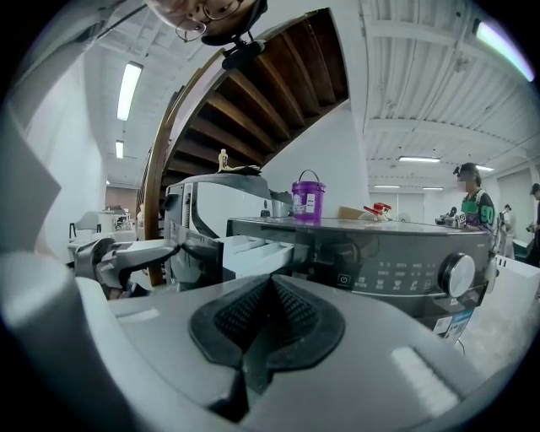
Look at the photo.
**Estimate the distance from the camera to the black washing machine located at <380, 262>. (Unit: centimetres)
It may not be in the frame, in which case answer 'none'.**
13.9 centimeters.

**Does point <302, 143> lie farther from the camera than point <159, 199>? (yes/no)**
Yes.

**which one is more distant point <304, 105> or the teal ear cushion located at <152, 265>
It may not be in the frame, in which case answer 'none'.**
none

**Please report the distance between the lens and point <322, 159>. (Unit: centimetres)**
153.3 centimeters.

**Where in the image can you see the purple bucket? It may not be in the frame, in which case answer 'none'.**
<308, 202>

